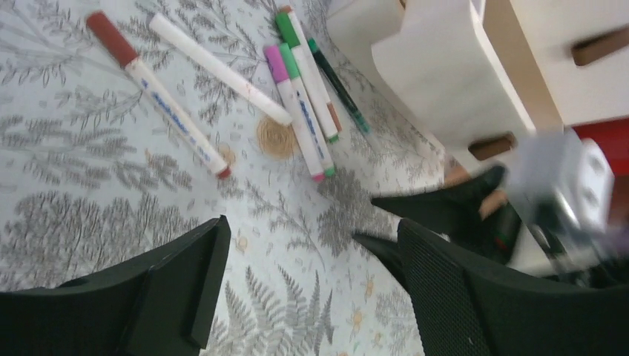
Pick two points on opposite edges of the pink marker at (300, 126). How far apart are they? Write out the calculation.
Real size: about 12.5 cm
Edges: (270, 47), (321, 180)
Size in the image = sqrt((321 - 270)^2 + (180 - 47)^2) = 142 px
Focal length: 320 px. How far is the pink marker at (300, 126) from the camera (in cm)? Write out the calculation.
Depth = focal length * real size / size in the image = 320 * 12.5 / 142 = 28.2 cm
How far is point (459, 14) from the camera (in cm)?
18.6
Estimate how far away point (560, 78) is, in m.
0.302
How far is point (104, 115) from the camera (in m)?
0.187
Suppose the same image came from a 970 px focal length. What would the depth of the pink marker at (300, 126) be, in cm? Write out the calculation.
Depth = focal length * real size / size in the image = 970 * 12.5 / 142 = 85.4 cm
